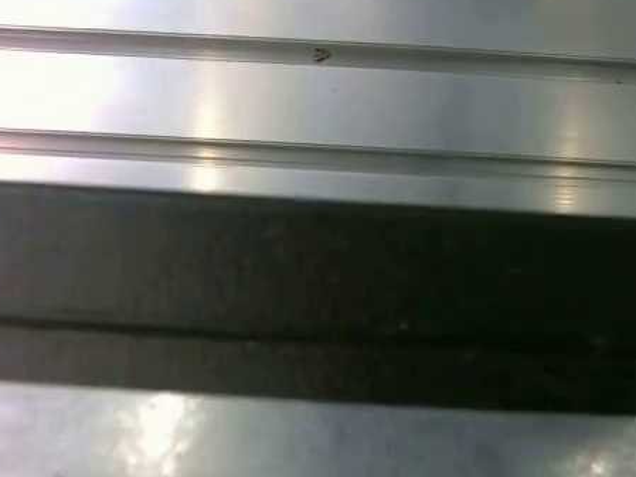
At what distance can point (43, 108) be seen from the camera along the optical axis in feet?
0.713

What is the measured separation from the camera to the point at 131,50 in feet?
0.715

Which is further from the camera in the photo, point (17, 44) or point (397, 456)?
point (17, 44)

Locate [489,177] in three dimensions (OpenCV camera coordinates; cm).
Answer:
(6.5, -2.3, 20.8)

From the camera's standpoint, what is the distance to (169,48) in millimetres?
218

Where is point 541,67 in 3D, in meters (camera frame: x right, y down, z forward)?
(0.086, -0.066, 0.207)

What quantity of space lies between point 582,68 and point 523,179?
0.049m

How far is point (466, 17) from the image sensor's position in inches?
8.21

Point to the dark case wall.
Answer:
[363, 279]

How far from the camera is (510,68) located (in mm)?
208

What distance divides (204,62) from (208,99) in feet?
0.048

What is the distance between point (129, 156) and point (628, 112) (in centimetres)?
19.0

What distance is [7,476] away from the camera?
18.8 cm

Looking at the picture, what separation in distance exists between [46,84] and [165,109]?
0.047m

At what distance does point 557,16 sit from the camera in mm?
206

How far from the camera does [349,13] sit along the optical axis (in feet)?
0.694
